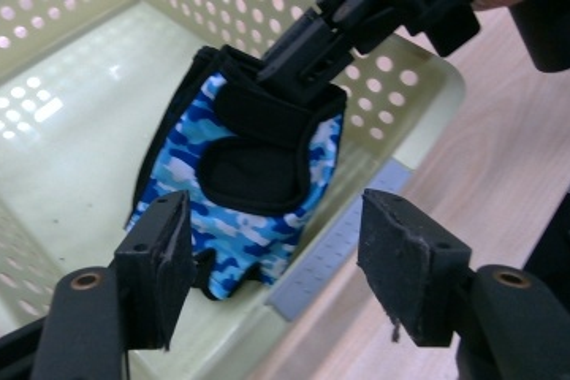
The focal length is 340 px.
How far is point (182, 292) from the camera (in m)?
0.09
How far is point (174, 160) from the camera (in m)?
0.16
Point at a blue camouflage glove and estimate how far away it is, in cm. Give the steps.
Pixel: (244, 148)
Endpoints: (156, 138), (312, 210)
Size in pixels = √((312 - 156)² + (210 - 138)²) = 172 px
Actual size ≈ 8.4 cm
Depth = focal length × actual size / size in pixels = 340 × 8.4 / 172 = 16.6 cm
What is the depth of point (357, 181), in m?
0.23
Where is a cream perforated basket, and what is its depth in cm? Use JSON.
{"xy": [48, 76], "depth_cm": 26.6}
